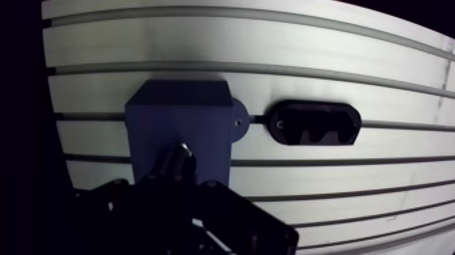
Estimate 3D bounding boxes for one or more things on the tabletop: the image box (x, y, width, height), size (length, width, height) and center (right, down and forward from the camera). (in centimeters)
black oval plastic part: [265, 100, 97, 45], [10.1, 4.1, 3.8], [8.8, -0.6, 23.7] cm

